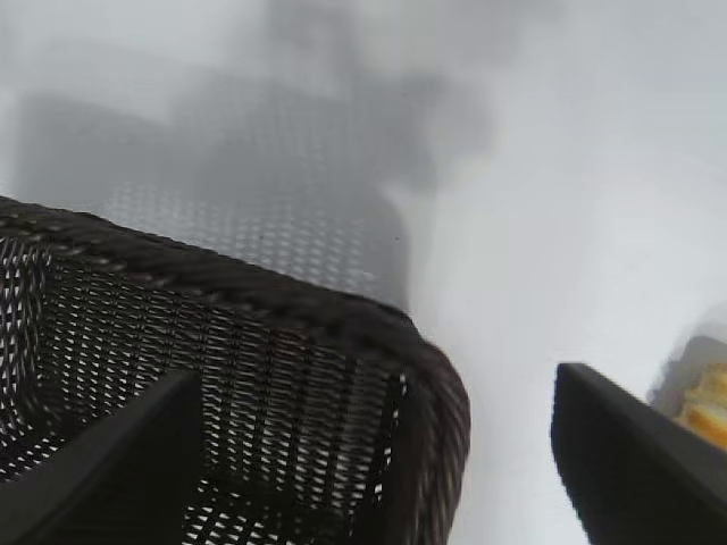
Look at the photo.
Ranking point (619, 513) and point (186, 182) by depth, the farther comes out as point (186, 182).
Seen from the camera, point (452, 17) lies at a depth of 33 centimeters.
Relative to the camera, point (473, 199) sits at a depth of 32 centimeters.
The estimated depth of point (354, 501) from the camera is 33 centimeters.
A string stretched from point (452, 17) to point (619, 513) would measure 29 centimeters.
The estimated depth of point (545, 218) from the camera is 31 centimeters.
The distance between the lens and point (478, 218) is 32 centimeters.
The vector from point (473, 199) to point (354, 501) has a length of 18 centimeters.
